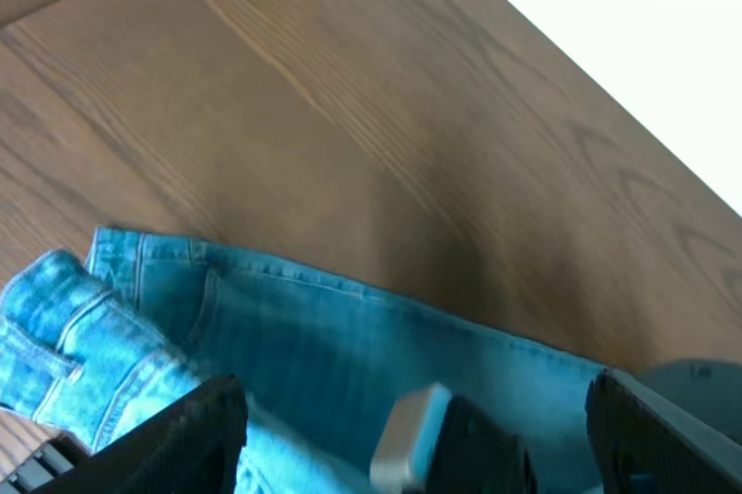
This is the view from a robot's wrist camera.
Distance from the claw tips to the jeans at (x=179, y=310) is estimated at 41 cm.
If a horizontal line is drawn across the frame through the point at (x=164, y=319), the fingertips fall below it.
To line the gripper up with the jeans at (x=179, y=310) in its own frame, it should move 22 cm to the left and 19 cm down.
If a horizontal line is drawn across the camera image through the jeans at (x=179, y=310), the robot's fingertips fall below it.
